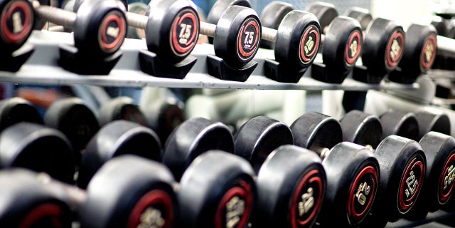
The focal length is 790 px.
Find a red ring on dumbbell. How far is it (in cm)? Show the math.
Pixel: (355, 188)
Edges: (353, 219), (370, 166)
Span in the image = √((370 − 353)² + (219 − 166)²) = 56 px
Physical span ≈ 10.2 cm
Depth = focal length × physical span ÷ span in the image = 790 × 10.2 ÷ 56 = 143.9 cm
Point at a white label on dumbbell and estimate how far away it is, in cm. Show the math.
Pixel: (306, 202)
Edges: (301, 216), (311, 187)
Span in the image = √((311 − 301)² + (216 − 187)²) = 31 px
Physical span ≈ 5.3 cm
Depth = focal length × physical span ÷ span in the image = 790 × 5.3 ÷ 31 = 135.1 cm
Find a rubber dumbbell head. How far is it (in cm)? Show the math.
Pixel: (117, 147)
Edges: (80, 162), (153, 132)
Span in the image = √((153 − 80)² + (162 − 132)²) = 79 px
Physical span ≈ 12.9 cm
Depth = focal length × physical span ÷ span in the image = 790 × 12.9 ÷ 79 = 129.0 cm
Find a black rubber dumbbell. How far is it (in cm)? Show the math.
Pixel: (391, 166)
Edges: (362, 112), (408, 211)
Span in the image = √((408 − 362)² + (211 − 112)²) = 109 px
Physical span ≈ 21.5 cm
Depth = focal length × physical span ÷ span in the image = 790 × 21.5 ÷ 109 = 155.8 cm
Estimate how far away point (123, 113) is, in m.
1.619
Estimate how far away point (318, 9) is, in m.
1.940
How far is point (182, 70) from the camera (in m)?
1.472
